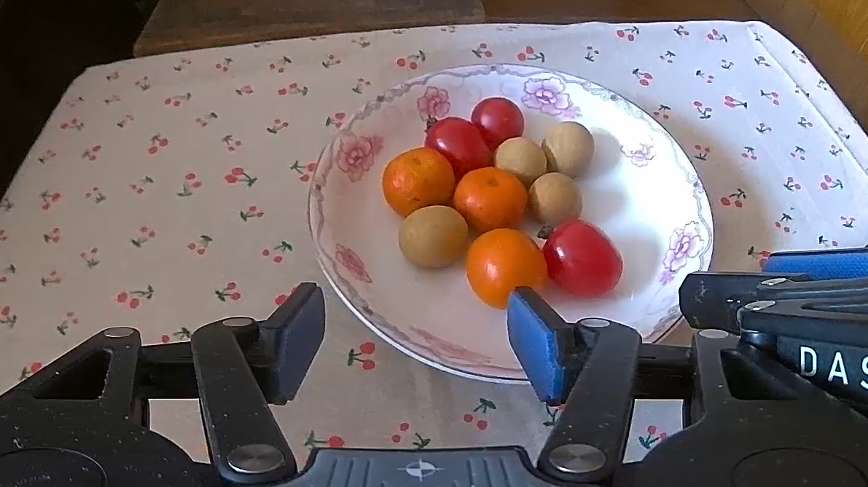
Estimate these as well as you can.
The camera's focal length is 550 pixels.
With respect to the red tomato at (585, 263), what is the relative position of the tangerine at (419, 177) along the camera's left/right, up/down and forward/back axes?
left 6.9 cm, then up 3.6 cm, then forward 2.7 cm
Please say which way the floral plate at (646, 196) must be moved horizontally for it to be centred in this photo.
left
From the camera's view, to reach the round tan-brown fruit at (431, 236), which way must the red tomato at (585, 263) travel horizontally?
left
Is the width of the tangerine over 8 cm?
no
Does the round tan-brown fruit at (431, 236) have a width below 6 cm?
yes
